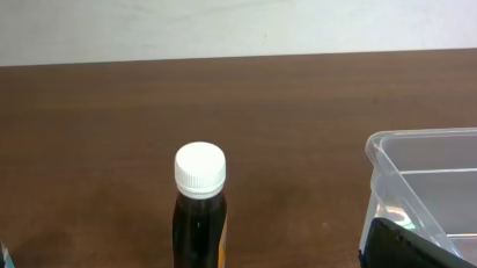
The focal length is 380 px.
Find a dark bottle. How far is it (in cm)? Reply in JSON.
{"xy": [199, 217], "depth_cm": 22.0}
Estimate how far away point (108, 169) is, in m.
0.39
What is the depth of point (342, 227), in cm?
31.1
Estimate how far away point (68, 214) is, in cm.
33.4
